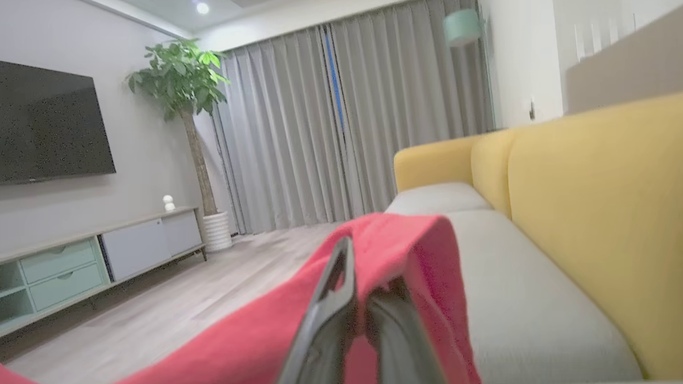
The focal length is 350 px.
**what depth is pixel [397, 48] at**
Pixel [397, 48] sits about 3.573 metres away.

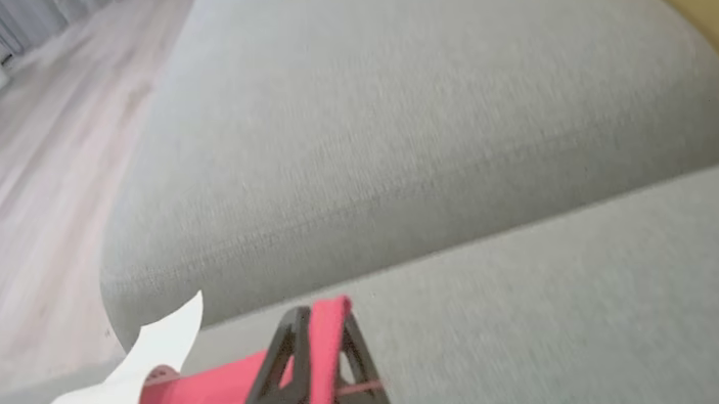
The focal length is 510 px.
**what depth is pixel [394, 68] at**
Pixel [394, 68] sits about 0.452 metres away.

